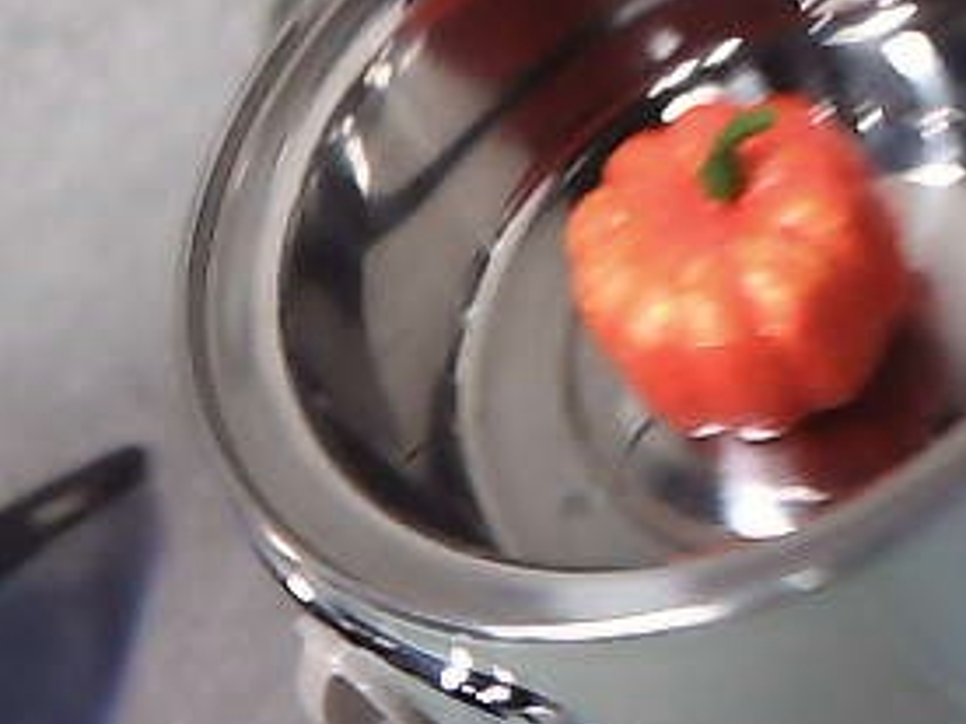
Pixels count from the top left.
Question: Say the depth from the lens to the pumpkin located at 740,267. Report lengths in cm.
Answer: 34.8 centimetres

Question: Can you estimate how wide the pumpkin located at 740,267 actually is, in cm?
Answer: 7.4 centimetres

